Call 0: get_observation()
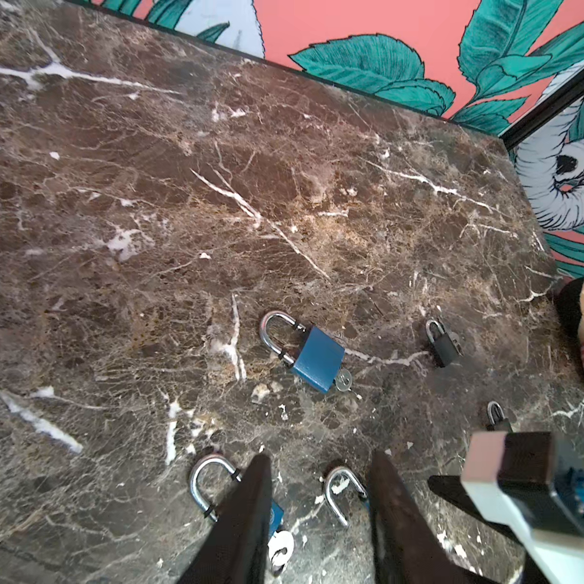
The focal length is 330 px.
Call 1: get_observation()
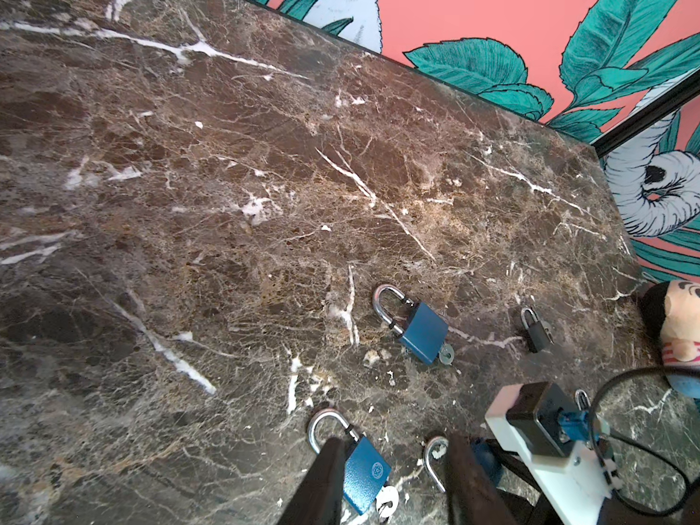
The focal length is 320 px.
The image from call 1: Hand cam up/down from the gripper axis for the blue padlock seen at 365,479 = down
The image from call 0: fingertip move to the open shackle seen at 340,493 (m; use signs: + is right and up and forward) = [0.023, -0.187, 0.111]
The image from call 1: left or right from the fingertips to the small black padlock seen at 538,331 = right
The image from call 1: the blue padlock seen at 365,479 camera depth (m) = 0.235
